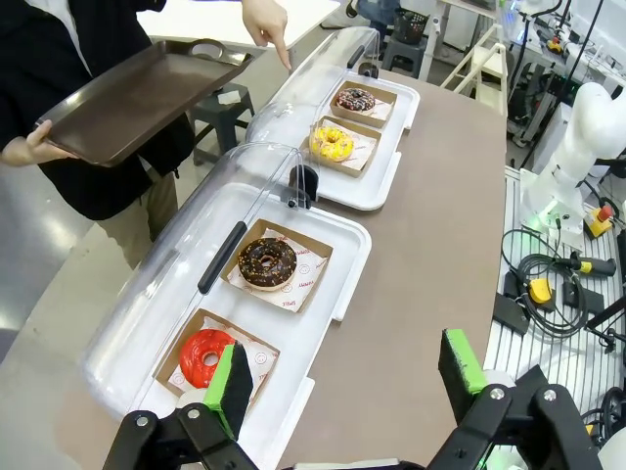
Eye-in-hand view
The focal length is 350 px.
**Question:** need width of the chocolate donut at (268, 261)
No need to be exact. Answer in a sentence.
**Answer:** I'd estimate 9cm.

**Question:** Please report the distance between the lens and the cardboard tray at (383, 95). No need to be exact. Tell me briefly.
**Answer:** Roughly 85cm.

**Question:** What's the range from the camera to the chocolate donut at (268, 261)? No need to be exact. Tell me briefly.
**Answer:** About 57cm from the camera.

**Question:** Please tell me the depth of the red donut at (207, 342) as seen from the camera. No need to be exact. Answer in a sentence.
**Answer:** That's 48cm.

